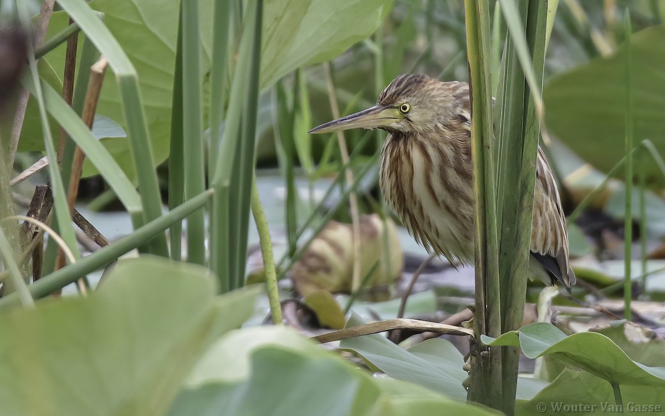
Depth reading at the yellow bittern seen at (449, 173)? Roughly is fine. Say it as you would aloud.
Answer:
Seventy-five centimetres.
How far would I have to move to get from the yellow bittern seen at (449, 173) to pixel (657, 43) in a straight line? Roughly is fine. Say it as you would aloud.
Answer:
Twenty-four centimetres.
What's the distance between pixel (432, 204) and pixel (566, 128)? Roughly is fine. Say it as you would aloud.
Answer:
Thirty-four centimetres.
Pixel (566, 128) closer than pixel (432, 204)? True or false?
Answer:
False.
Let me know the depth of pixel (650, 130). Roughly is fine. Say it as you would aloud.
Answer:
One hundred two centimetres.
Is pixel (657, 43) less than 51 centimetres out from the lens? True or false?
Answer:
False.
